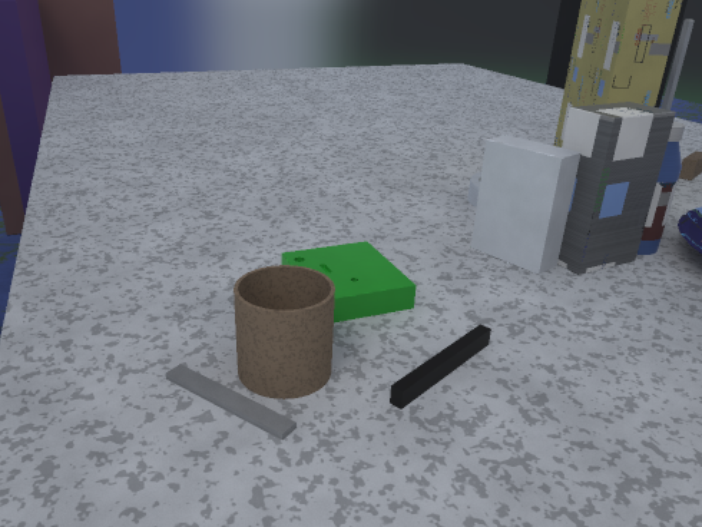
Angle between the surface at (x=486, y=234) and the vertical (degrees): 0
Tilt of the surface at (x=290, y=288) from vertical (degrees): 0
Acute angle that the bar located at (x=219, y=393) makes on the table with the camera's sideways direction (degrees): 33
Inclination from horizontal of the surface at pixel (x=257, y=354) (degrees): 90
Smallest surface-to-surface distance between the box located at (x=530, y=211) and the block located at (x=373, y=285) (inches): 4
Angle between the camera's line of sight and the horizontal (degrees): 25
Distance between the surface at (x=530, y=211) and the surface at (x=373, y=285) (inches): 7
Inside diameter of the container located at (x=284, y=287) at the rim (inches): 2
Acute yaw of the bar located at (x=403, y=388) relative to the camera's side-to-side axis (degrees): 49
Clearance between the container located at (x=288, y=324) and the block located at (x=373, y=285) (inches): 1
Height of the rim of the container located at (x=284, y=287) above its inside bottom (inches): 2
